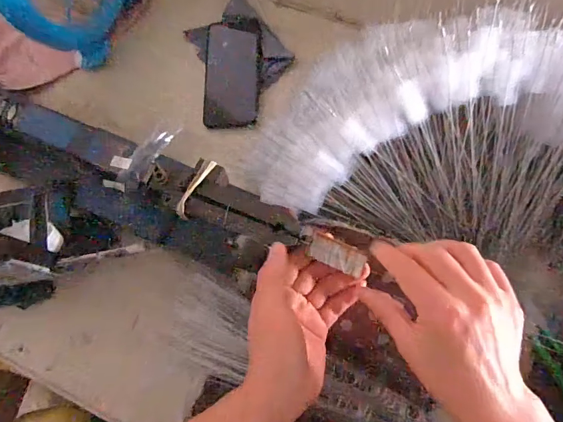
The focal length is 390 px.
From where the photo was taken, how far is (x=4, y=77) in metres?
0.596

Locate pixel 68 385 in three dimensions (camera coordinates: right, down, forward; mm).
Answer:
(-247, 202, 458)

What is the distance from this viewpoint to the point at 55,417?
0.550 metres

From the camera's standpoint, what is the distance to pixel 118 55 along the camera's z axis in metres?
0.615

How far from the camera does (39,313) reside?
0.481 m

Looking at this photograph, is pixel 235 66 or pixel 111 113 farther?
pixel 111 113

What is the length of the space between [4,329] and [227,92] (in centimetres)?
40.9

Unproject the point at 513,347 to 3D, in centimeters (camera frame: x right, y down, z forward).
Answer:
(15.2, 8.9, 25.8)

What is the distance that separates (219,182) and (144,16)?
408 mm

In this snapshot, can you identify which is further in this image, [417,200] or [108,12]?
[108,12]

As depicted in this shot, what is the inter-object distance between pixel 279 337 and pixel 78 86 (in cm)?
50.6

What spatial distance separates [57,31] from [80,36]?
0.032 meters

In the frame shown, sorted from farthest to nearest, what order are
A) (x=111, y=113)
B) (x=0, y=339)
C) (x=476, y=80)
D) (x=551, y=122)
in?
(x=111, y=113), (x=0, y=339), (x=551, y=122), (x=476, y=80)

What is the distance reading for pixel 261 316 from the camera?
307 millimetres

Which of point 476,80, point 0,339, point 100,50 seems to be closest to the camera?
point 476,80

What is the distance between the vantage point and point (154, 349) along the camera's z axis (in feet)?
1.538

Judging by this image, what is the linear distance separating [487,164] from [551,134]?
6.5cm

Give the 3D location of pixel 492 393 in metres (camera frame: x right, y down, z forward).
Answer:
(0.130, 0.112, 0.243)

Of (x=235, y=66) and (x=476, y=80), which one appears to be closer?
(x=476, y=80)

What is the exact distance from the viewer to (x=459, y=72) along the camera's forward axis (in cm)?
35.3

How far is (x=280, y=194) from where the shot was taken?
0.426m

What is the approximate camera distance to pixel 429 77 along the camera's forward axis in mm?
359

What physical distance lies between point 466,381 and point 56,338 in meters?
0.451
